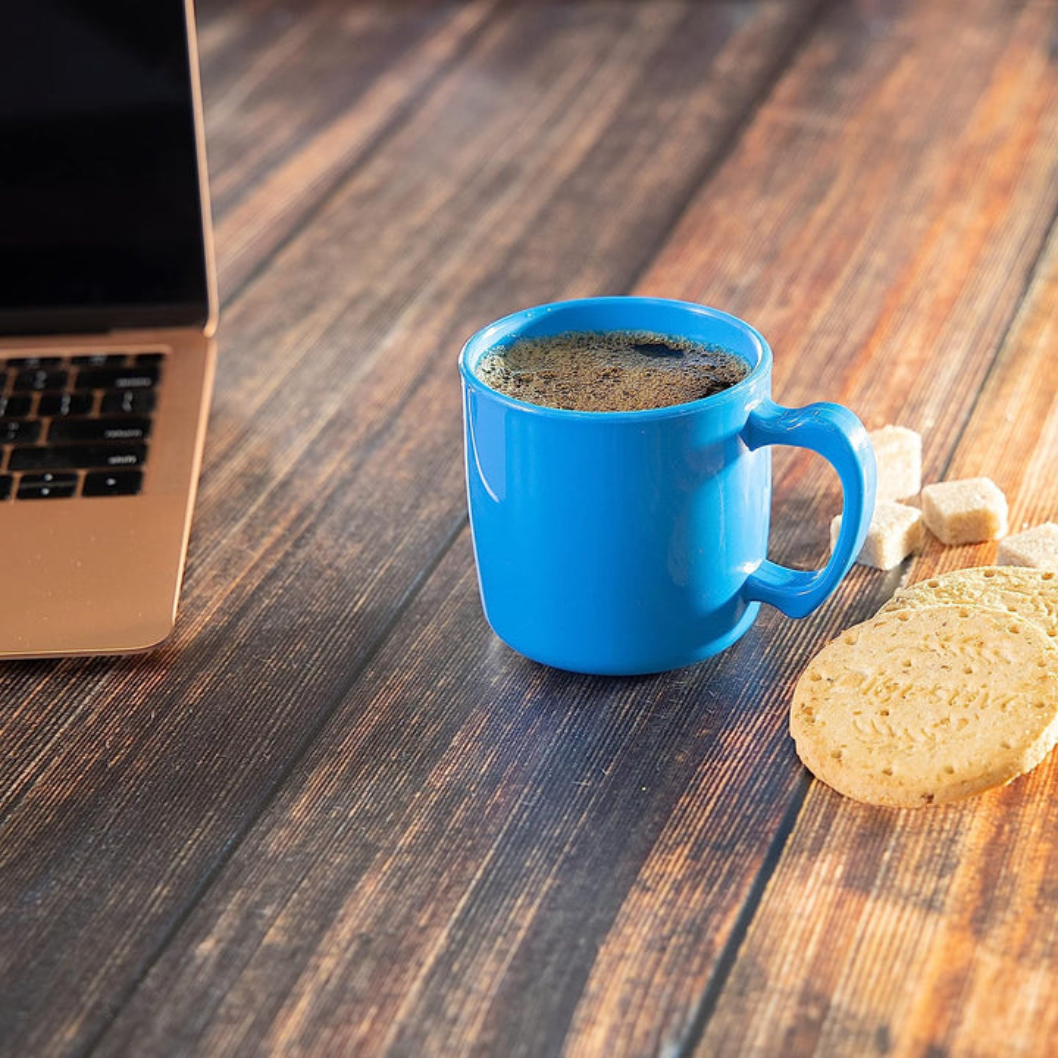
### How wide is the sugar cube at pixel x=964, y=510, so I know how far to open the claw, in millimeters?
18 millimeters

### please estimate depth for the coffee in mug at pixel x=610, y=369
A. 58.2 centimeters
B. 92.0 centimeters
A

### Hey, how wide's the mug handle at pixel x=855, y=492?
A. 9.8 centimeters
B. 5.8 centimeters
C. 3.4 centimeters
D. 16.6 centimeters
C

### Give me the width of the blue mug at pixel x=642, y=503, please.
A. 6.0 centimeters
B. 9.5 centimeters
B

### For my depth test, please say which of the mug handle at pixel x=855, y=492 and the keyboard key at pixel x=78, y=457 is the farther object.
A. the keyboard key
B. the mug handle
A

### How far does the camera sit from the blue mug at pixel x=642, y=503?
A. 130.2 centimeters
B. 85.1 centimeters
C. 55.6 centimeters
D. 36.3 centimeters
C

